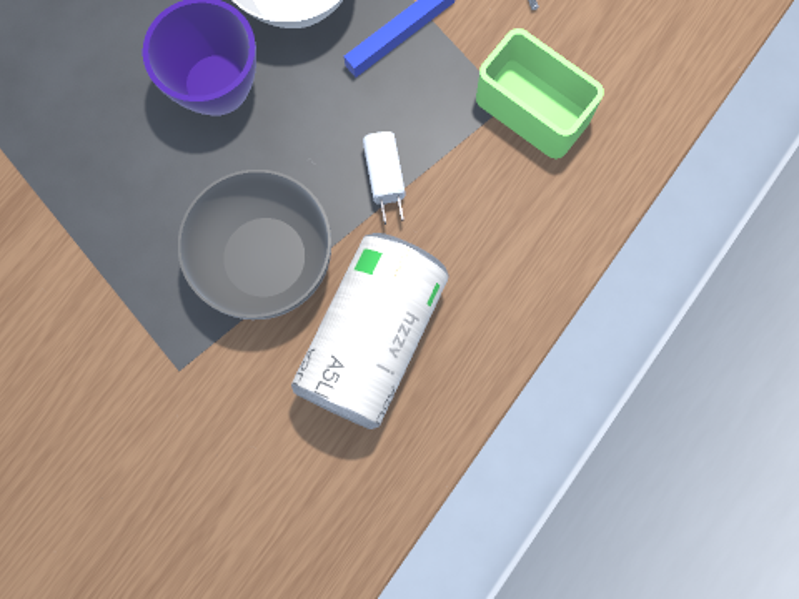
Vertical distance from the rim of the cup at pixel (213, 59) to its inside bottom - 2 in
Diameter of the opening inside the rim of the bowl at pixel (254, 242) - 4 in
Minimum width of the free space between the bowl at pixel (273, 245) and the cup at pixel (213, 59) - 2 in
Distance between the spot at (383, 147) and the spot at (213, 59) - 6 in
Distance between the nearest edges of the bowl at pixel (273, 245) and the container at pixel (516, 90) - 6 in
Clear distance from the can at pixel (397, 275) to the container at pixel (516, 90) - 5 in
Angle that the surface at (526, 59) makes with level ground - 88°
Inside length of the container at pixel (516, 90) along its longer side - 3 in
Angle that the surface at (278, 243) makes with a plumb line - 90°
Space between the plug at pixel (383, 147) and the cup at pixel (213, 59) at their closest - 4 in
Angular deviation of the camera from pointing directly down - 11°
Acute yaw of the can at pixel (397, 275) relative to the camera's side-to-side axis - 65°
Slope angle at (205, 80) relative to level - 0°
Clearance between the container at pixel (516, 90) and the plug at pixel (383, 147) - 3 in
